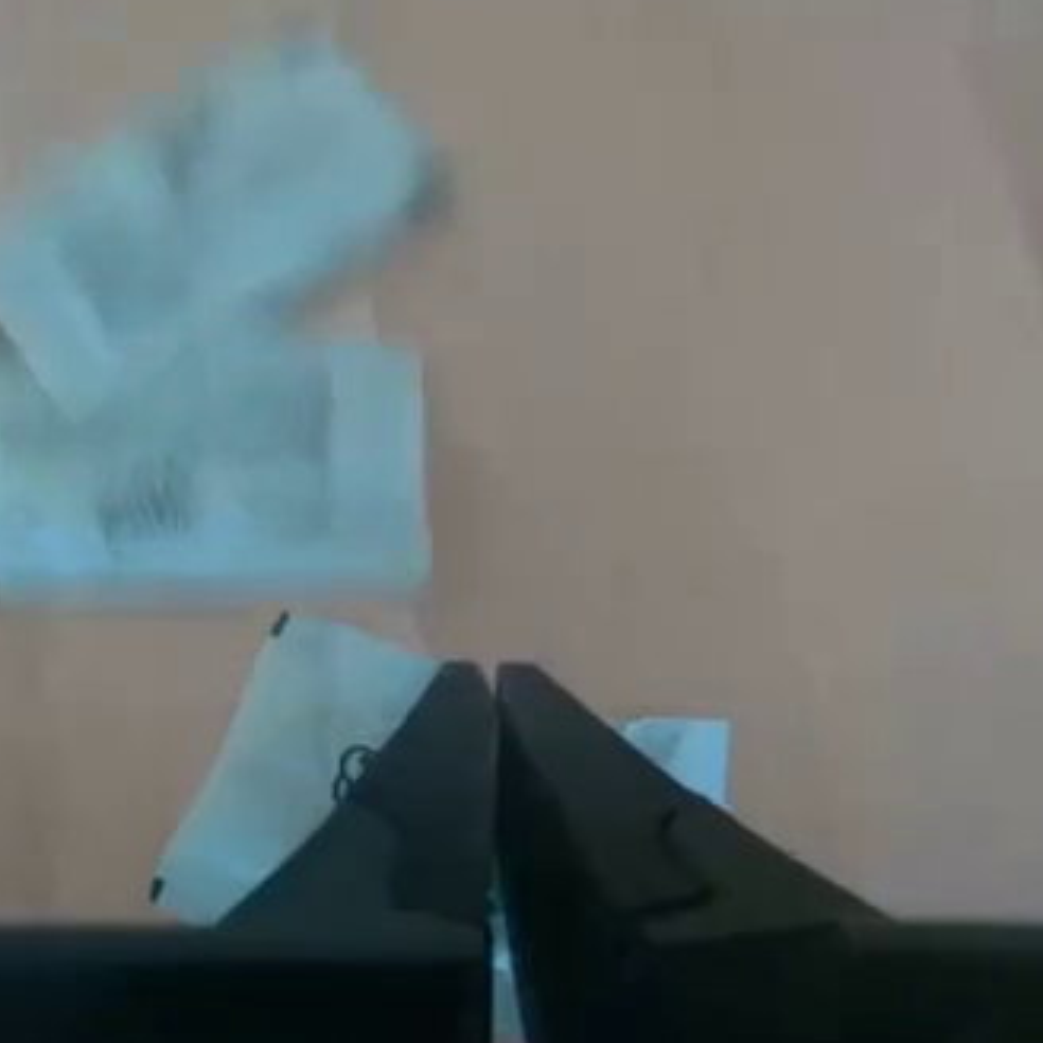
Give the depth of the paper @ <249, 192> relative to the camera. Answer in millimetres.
141 mm
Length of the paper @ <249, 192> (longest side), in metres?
0.062 m
